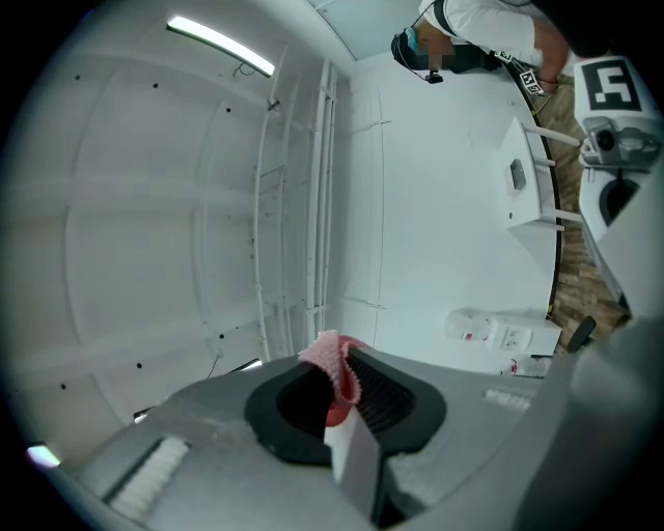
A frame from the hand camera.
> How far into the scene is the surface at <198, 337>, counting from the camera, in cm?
169.6 centimetres.
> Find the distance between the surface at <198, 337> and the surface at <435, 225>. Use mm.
3450 millimetres.
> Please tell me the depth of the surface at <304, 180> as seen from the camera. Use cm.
241.2 centimetres.
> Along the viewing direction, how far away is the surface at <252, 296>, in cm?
244.1 centimetres.
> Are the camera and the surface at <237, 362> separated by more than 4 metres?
No.
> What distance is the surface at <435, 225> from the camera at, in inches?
66.9 inches.
